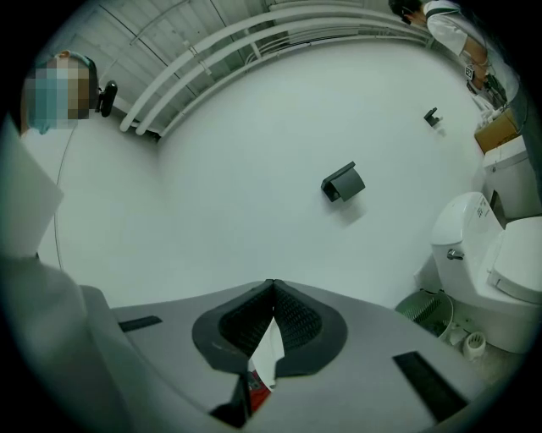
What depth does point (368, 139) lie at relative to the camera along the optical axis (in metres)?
0.591

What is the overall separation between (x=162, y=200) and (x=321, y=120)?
139.7 centimetres

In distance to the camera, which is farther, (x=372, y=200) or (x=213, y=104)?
(x=213, y=104)

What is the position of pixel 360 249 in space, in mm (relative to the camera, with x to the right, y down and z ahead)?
(437, 165, 565)

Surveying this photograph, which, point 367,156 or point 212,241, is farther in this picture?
point 212,241

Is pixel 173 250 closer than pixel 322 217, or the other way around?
pixel 322 217

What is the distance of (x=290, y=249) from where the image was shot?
0.649 metres

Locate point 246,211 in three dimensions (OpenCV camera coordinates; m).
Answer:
(-0.154, -0.027, 0.725)

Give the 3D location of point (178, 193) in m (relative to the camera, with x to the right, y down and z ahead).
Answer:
(-0.772, -0.189, 0.889)

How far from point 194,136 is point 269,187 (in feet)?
2.960

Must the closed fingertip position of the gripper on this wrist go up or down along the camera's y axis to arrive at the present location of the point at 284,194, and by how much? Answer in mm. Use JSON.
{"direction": "up", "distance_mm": 170}

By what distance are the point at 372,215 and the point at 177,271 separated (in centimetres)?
132.6

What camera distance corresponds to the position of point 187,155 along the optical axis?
91.3 centimetres

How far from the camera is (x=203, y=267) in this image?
2.510ft

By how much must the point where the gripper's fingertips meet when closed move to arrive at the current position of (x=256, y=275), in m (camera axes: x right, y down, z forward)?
(-0.091, 0.278, 0.572)

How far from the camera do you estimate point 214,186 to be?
0.799m

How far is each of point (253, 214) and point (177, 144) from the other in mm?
1114

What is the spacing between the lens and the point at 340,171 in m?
0.524

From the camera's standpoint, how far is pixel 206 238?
2.553 feet

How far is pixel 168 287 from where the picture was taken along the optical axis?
2.415ft

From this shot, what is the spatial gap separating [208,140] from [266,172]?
60.3 cm

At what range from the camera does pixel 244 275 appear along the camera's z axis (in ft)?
2.281

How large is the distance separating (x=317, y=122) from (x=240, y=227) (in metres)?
0.806

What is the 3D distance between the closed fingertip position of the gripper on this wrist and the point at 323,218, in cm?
58.1

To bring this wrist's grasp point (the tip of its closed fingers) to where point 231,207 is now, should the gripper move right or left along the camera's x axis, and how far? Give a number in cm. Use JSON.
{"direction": "left", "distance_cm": 24.7}
